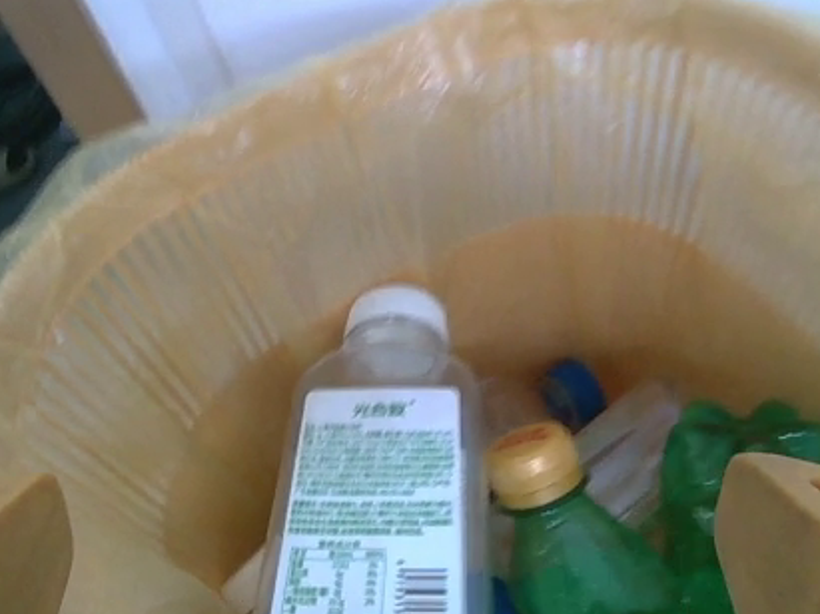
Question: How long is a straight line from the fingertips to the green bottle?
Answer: 18.3 centimetres.

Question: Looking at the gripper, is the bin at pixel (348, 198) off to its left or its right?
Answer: Left.

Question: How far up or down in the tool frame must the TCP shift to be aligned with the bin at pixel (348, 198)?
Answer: 4.1 centimetres down.

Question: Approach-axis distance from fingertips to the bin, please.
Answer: 17.3 centimetres.

